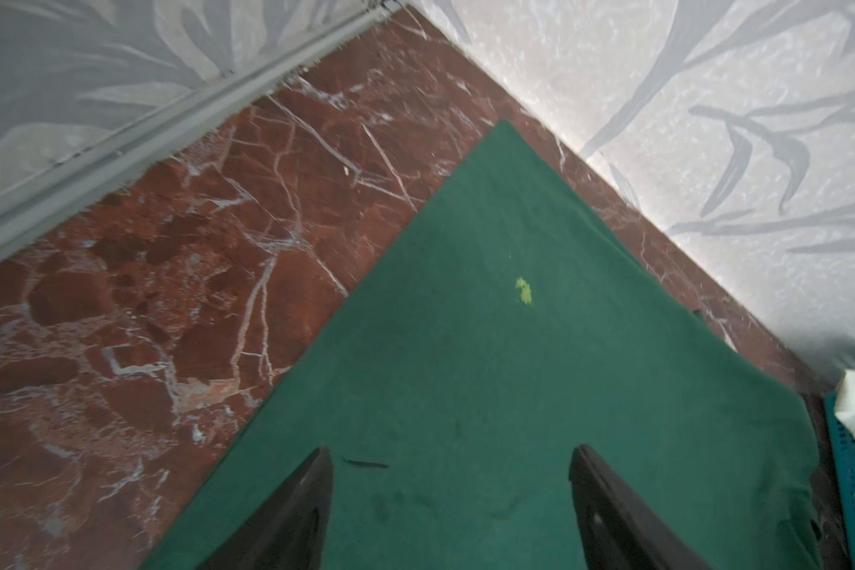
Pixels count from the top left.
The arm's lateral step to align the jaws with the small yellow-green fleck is 82 mm to the right.
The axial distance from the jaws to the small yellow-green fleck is 258 mm.
